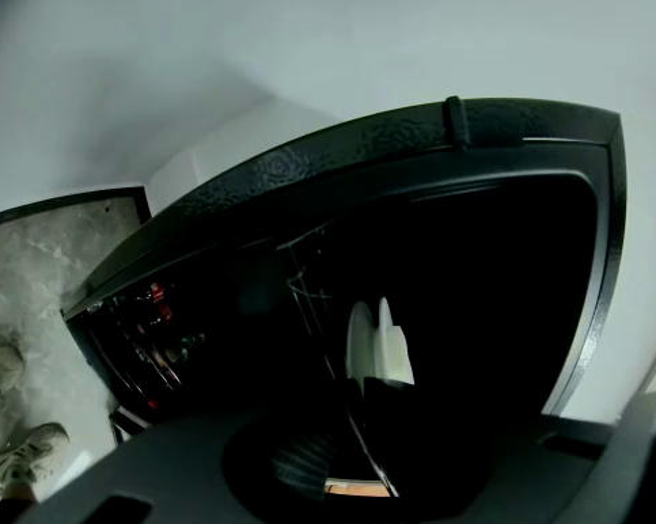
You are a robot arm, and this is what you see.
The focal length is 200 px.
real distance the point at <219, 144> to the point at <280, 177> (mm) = 581
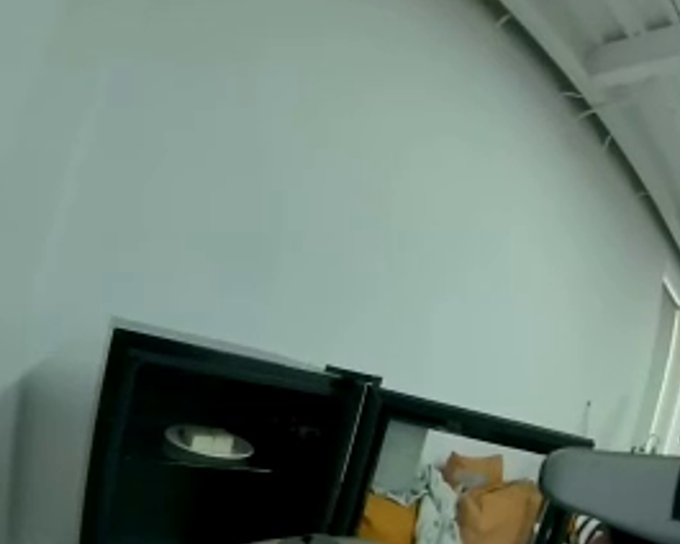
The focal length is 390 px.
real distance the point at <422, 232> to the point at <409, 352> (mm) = 414
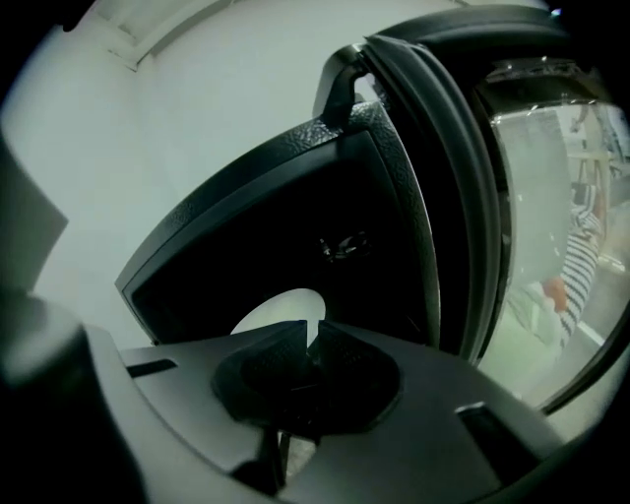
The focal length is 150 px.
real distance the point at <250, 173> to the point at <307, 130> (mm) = 48
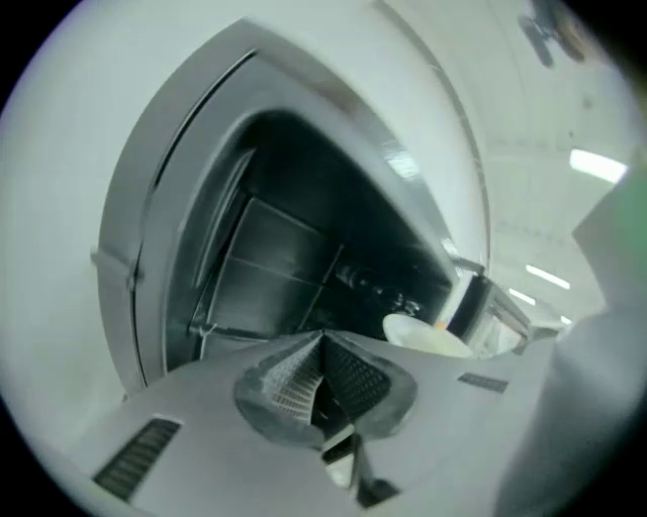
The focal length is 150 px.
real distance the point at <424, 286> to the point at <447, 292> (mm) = 41
